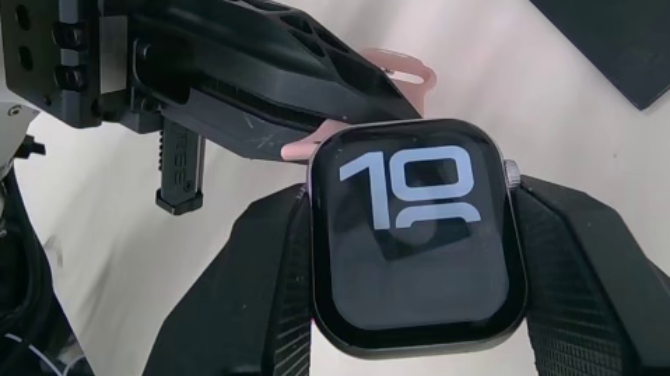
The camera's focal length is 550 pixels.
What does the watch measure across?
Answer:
33 mm
